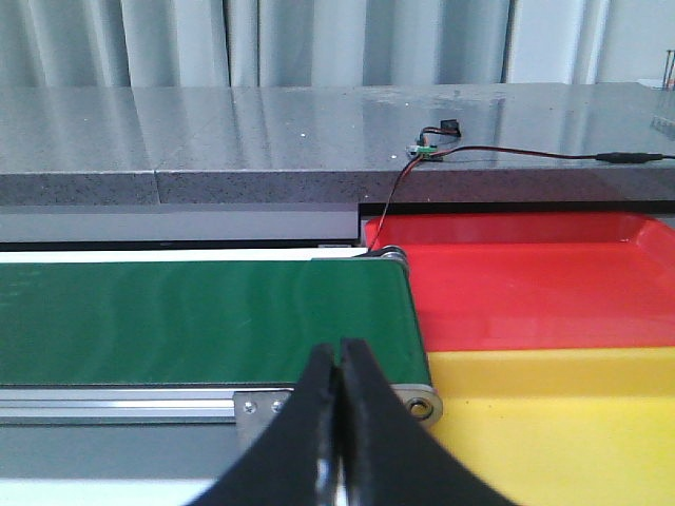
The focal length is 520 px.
How far is the yellow plastic tray at (561, 427) in front of your fingers, counting only the gripper's forward direction? [centimetres] Just the number.
18.2
Need the left-right offset of the yellow plastic tray at (561, 427) wrt the fingertips. [centimetres]
14.5 right
The yellow plastic tray at (561, 427) - up or down from the gripper's centerline in the wrist image?
down
